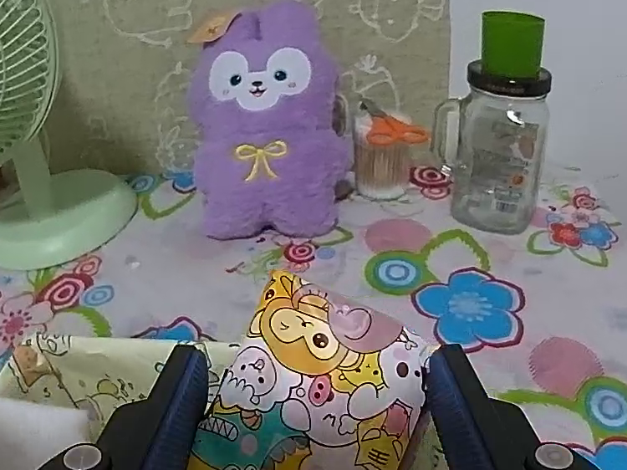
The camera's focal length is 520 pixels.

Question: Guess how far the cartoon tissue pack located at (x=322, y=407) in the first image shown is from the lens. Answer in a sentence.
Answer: From the lens, the cartoon tissue pack located at (x=322, y=407) in the first image shown is about 10.7 centimeters away.

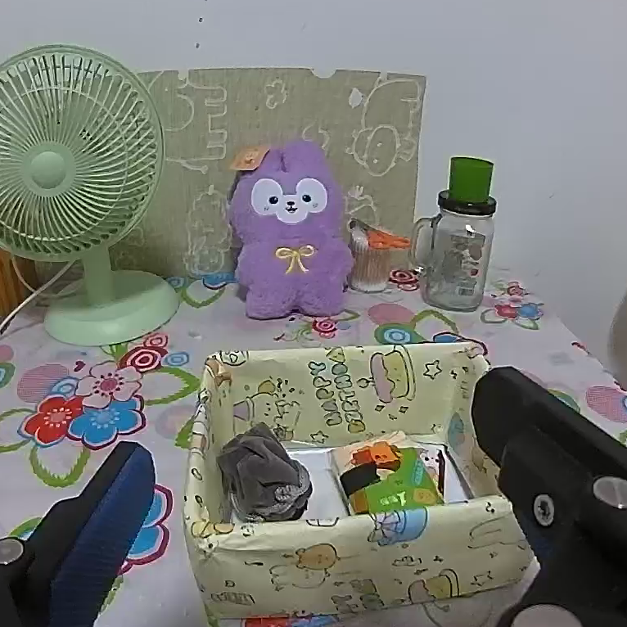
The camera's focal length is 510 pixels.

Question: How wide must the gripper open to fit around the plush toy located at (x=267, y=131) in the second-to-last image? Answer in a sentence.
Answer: A gripper closing on the plush toy located at (x=267, y=131) in the second-to-last image needs an opening of about 11.9 centimeters.

